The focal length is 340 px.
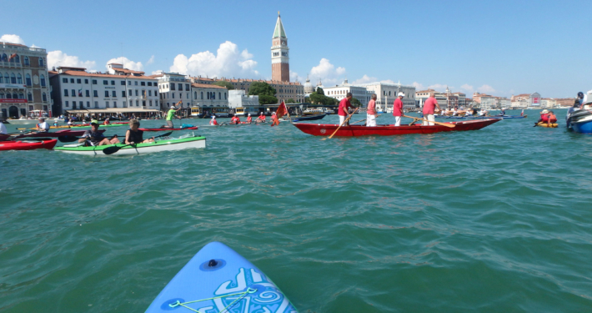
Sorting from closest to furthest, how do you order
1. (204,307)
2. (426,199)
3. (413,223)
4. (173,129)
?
(204,307) < (413,223) < (426,199) < (173,129)

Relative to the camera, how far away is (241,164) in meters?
8.82

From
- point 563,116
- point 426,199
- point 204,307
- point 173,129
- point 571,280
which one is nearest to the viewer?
point 204,307

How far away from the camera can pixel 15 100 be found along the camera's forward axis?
4534 centimetres

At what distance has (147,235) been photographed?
4.05 m

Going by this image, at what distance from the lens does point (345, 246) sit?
3.59 metres

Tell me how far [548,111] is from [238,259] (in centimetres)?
2302

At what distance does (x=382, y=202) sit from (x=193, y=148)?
7.63 meters

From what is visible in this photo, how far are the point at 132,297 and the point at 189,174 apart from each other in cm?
501

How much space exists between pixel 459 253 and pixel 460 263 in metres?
0.21

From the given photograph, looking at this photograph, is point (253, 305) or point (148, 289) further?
point (148, 289)

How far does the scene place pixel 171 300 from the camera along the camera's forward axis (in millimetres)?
2211

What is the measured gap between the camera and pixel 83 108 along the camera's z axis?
179ft

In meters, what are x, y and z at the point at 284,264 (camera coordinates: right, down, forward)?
(-0.11, 1.02, 3.23)

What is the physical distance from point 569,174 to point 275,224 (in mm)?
6065

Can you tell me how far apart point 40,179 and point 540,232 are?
9.17 m

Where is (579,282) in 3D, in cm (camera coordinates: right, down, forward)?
(233, 104, 279)

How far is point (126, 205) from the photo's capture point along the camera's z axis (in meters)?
5.23

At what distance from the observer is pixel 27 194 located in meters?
6.19

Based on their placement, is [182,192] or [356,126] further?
[356,126]

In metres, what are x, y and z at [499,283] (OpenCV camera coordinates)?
(1.69, 1.06, 2.83)

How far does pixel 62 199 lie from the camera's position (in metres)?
5.81

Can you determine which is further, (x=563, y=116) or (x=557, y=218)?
(x=563, y=116)
